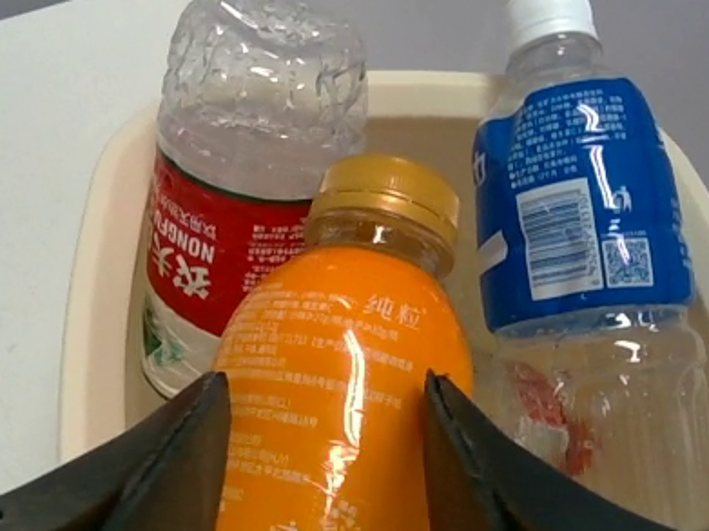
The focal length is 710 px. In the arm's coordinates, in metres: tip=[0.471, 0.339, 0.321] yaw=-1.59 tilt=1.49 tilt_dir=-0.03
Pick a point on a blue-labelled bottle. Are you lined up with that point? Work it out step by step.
Blue-labelled bottle: pixel (586, 278)
Going straight down, the gripper lands at: (325, 390)
Gap right in the picture ≈ 0.073 m
Gap up in the picture ≈ 0.048 m
Picture right, in the arm's axes = (cos(yaw), sin(yaw)) = (cos(-1.59), sin(-1.59)) = (-0.019, -1.000)
Picture up, in the arm's axes = (-sin(yaw), cos(yaw)) = (1.000, -0.019)
Move = gap right × picture right + gap up × picture up = 0.073 × (-0.019, -1.000) + 0.048 × (1.000, -0.019) = (0.047, -0.074) m
New position = tip + move = (0.471, 0.339) + (0.047, -0.074) = (0.518, 0.265) m
Length of the move = √(0.047² + (-0.074)²) = 0.088 m
Lined up (within 0.02 m)? 0.088 ≥ 0.02, so no
